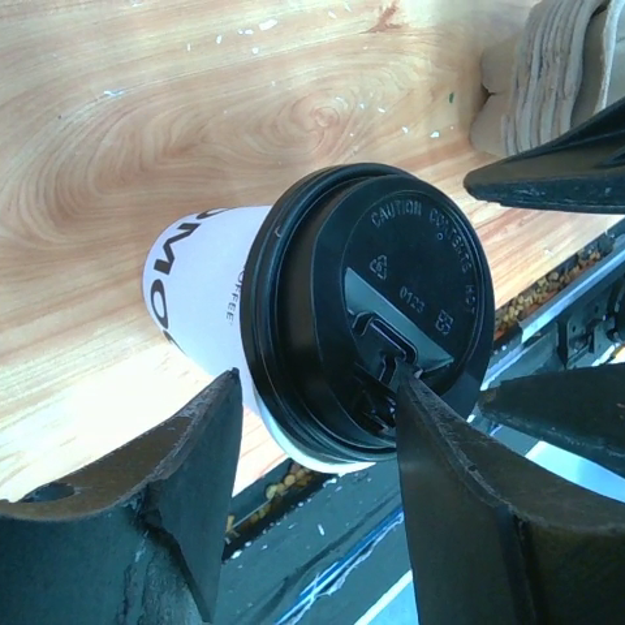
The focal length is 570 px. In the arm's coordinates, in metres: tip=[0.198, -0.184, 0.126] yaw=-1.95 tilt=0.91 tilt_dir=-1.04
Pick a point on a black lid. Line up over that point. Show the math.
Black lid: pixel (365, 289)
Going straight down, the gripper lands at: (318, 383)
Error right in the picture ≈ 0.015 m
Error up in the picture ≈ 0.024 m
Picture right, in the arm's axes = (cos(yaw), sin(yaw)) = (cos(-1.95), sin(-1.95)) = (-0.370, -0.929)
Picture up, in the arm's axes = (-sin(yaw), cos(yaw)) = (0.929, -0.370)
Move = error right × picture right + error up × picture up = 0.015 × (-0.370, -0.929) + 0.024 × (0.929, -0.370) = (0.017, -0.023) m
Goal = tip + move = (0.198, -0.184) + (0.017, -0.023) = (0.215, -0.207) m
Distance to move = √(0.017² + (-0.023)²) = 0.029 m
Already lined up (within 0.02 m)? 0.029 ≥ 0.02, so no
